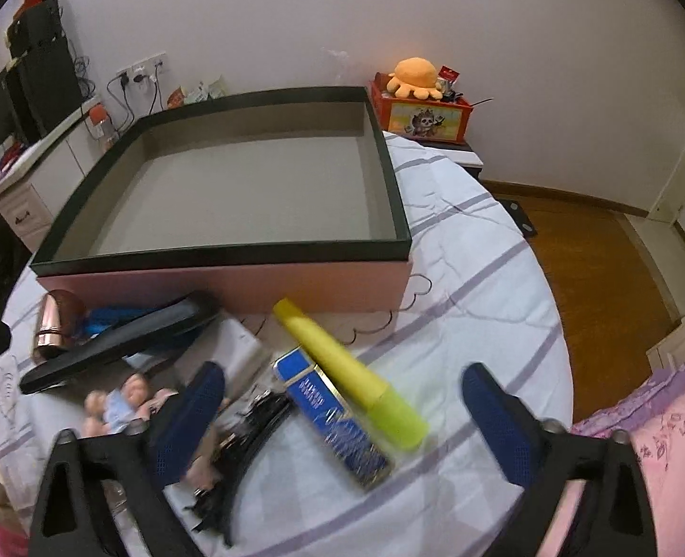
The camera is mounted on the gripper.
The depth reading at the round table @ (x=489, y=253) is 8.1 inches.
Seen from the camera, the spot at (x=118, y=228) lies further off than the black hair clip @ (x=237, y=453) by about 3.9 inches.
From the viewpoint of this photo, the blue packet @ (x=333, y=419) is 5.0 inches away.
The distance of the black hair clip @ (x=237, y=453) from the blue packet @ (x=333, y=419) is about 2.0 inches.
